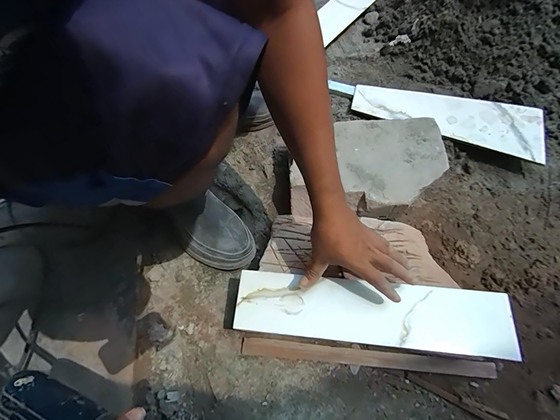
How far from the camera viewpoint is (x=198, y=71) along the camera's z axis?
0.183 meters

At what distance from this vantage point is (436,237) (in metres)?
0.574

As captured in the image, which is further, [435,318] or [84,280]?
[84,280]

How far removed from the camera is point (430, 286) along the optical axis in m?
0.453

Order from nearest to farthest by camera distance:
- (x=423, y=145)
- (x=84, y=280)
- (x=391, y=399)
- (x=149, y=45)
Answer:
1. (x=149, y=45)
2. (x=391, y=399)
3. (x=84, y=280)
4. (x=423, y=145)

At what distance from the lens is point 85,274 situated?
20.49 inches

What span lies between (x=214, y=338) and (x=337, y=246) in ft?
0.890

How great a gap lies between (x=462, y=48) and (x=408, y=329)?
70.9 cm

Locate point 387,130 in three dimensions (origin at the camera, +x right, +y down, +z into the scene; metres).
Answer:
(0.215, -0.159, 0.595)

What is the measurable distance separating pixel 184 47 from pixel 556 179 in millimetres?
781

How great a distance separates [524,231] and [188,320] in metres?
0.657

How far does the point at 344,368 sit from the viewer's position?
1.597ft

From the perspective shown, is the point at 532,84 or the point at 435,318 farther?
the point at 532,84

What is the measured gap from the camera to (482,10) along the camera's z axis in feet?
2.529

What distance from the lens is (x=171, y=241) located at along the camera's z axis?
0.566 m

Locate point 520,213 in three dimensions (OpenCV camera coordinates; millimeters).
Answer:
(483, 8, 599)

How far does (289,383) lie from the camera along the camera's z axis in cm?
46.9

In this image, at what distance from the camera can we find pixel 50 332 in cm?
50.0

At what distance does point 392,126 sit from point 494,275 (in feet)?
1.097

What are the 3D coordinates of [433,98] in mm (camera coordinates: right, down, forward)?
(356, -257, 688)

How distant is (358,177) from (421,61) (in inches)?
17.55

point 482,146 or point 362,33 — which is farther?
point 362,33

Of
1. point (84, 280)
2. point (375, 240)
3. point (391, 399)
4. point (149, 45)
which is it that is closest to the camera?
point (149, 45)
